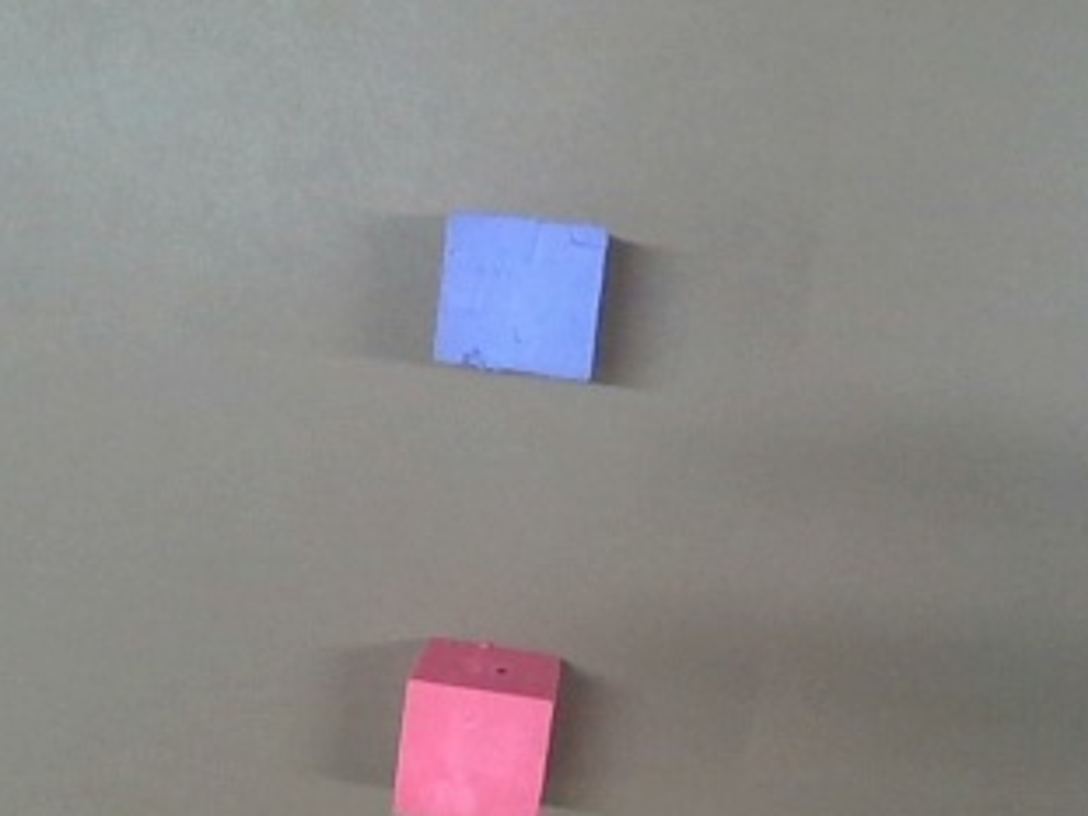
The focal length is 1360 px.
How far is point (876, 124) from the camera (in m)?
0.567
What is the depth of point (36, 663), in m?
0.609
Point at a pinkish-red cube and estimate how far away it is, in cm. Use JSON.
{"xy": [477, 737], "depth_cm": 55.0}
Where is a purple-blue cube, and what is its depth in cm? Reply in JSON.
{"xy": [526, 292], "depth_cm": 52.1}
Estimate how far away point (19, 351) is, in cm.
58.8
